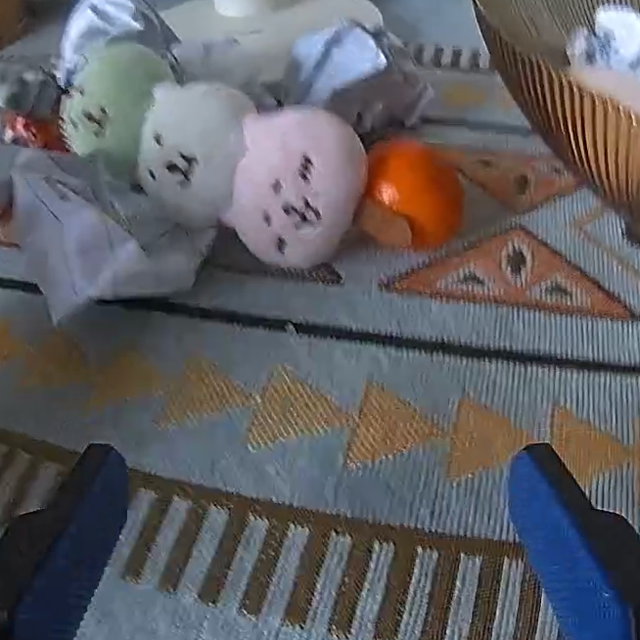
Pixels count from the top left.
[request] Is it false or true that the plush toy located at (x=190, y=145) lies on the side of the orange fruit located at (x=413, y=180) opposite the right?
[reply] true
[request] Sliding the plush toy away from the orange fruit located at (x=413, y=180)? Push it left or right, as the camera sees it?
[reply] left
